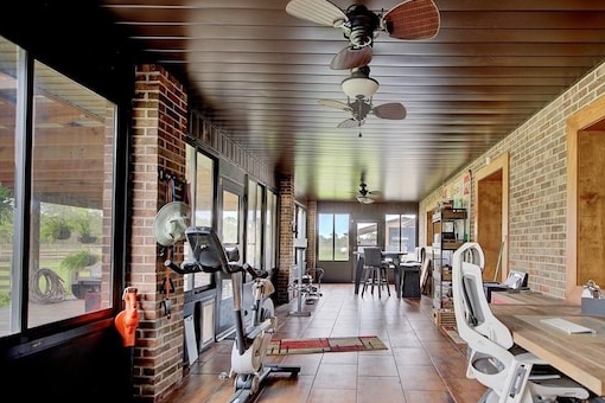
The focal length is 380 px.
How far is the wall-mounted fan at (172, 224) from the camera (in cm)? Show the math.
Edges: (171, 201), (171, 246)
Real size ≈ 31.8 cm
Size in the image = 246 - 201 = 45 px
Depth = focal length * real size / size in the image = 380 * 31.8 / 45 = 268.5 cm
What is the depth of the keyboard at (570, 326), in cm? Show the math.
Edges: (540, 320), (593, 332)
Real size ≈ 26.3 cm
Size in the image = sqrt((593 - 540)^2 + (332 - 320)^2) = 54 px
Depth = focal length * real size / size in the image = 380 * 26.3 / 54 = 185.1 cm
